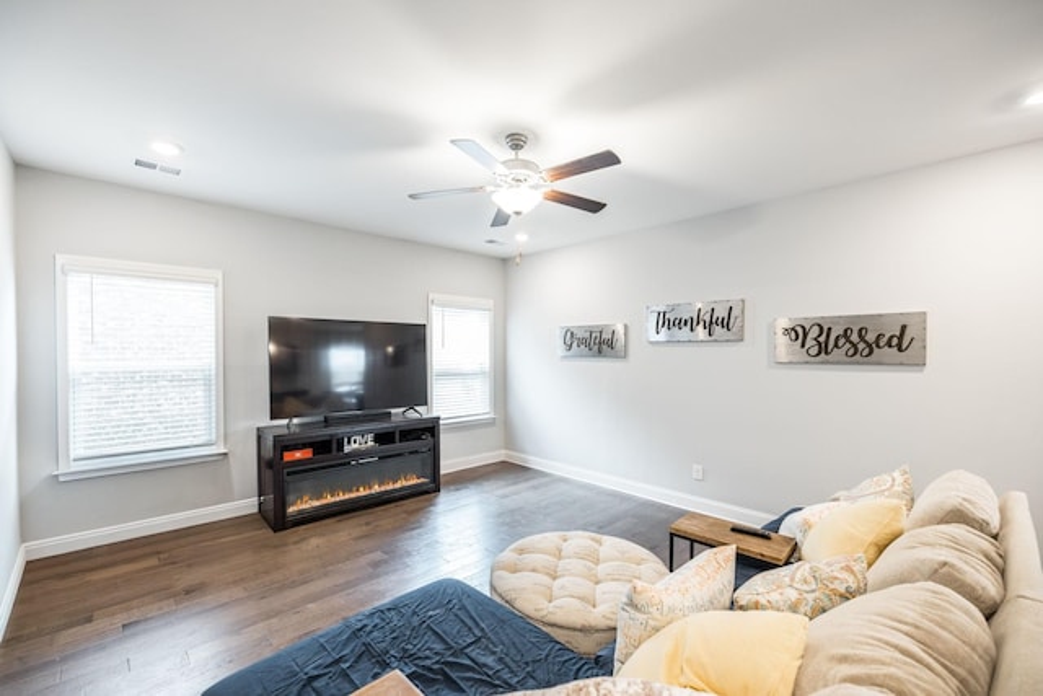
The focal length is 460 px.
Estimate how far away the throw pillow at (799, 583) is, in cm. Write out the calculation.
Edges: (733, 598), (866, 584)
Real size ≈ 37.7 cm
Size in pixels = √((866 − 733)² + (598 − 584)²) = 134 px
Distance from the camera = focal length × real size ÷ size in pixels = 460 × 37.7 ÷ 134 = 129.4 cm
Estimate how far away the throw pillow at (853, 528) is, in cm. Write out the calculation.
Edges: (810, 526), (902, 534)
Real size ≈ 33.1 cm
Size in pixels = √((902 − 810)² + (534 − 526)²) = 92 px
Distance from the camera = focal length × real size ÷ size in pixels = 460 × 33.1 ÷ 92 = 165.5 cm
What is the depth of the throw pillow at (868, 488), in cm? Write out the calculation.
Edges: (831, 496), (912, 504)
Real size ≈ 37.5 cm
Size in pixels = √((912 − 831)² + (504 − 496)²) = 81 px
Distance from the camera = focal length × real size ÷ size in pixels = 460 × 37.5 ÷ 81 = 213.0 cm
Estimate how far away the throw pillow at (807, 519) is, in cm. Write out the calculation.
Edges: (842, 501), (790, 561)
Real size ≈ 36.5 cm
Size in pixels = √((842 − 790)² + (561 − 501)²) = 79 px
Distance from the camera = focal length × real size ÷ size in pixels = 460 × 36.5 ÷ 79 = 212.5 cm
